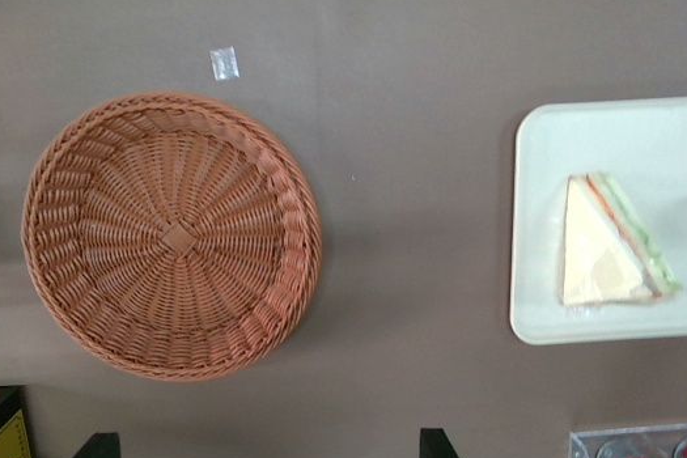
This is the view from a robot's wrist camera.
Q1. Looking at this image, is the basket near x=172, y=228 narrow enough for a gripper whose fingers open to 40 centimeters?
A1. yes

Q2. As the image shows it, is the tray near x=657, y=145 left or right of the basket near x=172, y=228?
A2. right

Q3. Down or up in the picture: which way must the basket near x=172, y=228 go to end up at the tray near x=657, y=145?
A3. up

